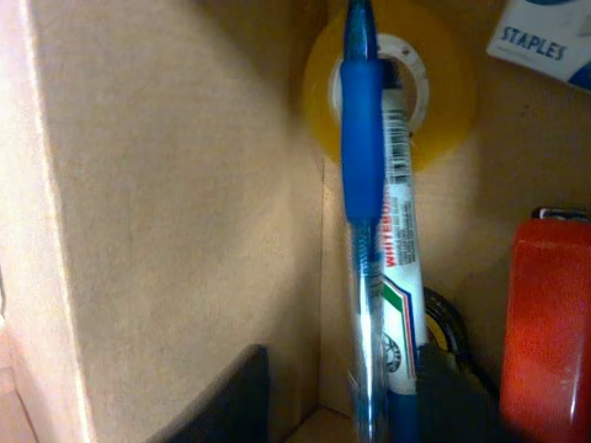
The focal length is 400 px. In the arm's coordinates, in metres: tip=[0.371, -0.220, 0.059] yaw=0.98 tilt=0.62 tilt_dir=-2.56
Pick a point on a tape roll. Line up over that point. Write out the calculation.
Tape roll: at (416, 42)
Spot straight below the gripper: (394, 321)
Gap right in the image ≈ -0.007 m (measured in the arm's xy plane; from this camera angle, the point appears right of the landing spot)
Gap up in the image ≈ 0.080 m
Image right, in the arm's axes = (cos(yaw), sin(yaw)) = (cos(0.98), sin(0.98)) = (0.557, 0.830)
Image up, in the arm's axes = (-sin(yaw), cos(yaw)) = (-0.830, 0.557)
Move = gap right * image right + gap up * image up = -0.007 * (0.557, 0.830) + 0.080 * (-0.830, 0.557) = (-0.070, 0.039) m
New position = tip + move = (0.371, -0.220) + (-0.070, 0.039) = (0.301, -0.181) m
Distance to move = sqrt((-0.070)^2 + 0.039^2) = 0.080 m
Lined up before moving (within 0.02 m)? 0.080 >= 0.02, so no
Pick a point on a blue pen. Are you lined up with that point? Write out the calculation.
Blue pen: at (362, 158)
Spot straight below the gripper: (394, 321)
Gap right in the image ≈ -0.011 m
Gap up in the image ≈ 0.047 m
Image right, in the arm's axes = (cos(yaw), sin(yaw)) = (cos(0.98), sin(0.98)) = (0.557, 0.830)
Image up, in the arm's axes = (-sin(yaw), cos(yaw)) = (-0.830, 0.557)
Move = gap right * image right + gap up * image up = -0.011 * (0.557, 0.830) + 0.047 * (-0.830, 0.557) = (-0.045, 0.017) m
New position = tip + move = (0.371, -0.220) + (-0.045, 0.017) = (0.326, -0.203) m
Distance to move = sqrt((-0.045)^2 + 0.017^2) = 0.048 m
Lined up (within 0.02 m)? 0.048 >= 0.02, so no
